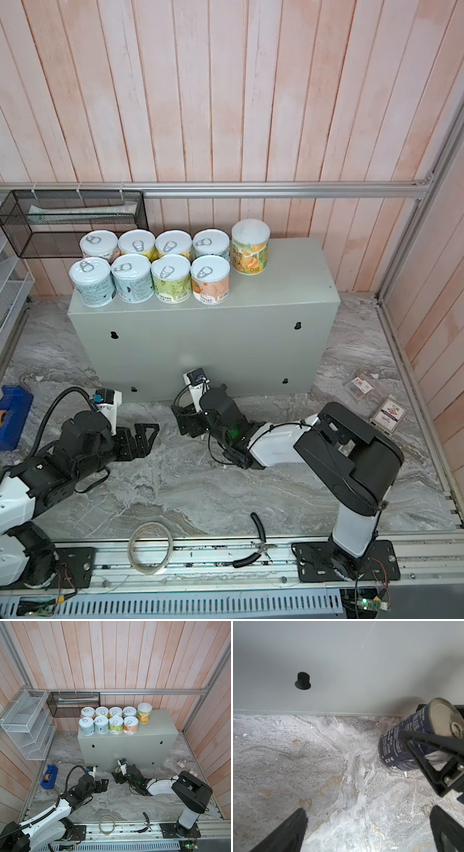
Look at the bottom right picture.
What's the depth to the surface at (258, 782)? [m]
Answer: 0.16 m.
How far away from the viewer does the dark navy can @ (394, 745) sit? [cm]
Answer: Estimated at 18 cm.
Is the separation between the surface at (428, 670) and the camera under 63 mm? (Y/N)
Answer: N.
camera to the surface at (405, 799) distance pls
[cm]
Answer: Depth: 21 cm.
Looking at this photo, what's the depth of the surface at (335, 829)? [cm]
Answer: Depth: 16 cm.
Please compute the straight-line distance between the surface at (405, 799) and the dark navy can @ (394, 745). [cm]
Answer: About 10 cm.
